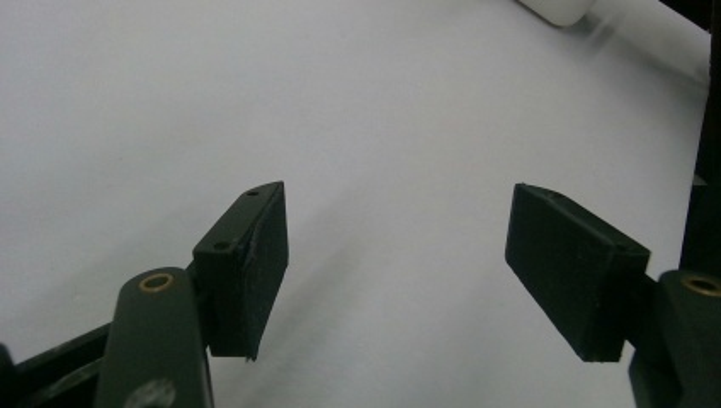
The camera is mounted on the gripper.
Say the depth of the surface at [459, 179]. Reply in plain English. Looking through the camera, the surface at [459, 179] is about 7.9 inches away.
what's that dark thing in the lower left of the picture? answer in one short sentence it's one of the gripper's black fingers.
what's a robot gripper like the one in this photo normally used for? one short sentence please it's used for grabbing and holding things.
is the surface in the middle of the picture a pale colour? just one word yes
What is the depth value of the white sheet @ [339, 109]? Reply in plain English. The distance between the lens and the white sheet @ [339, 109] is 8.0 inches.
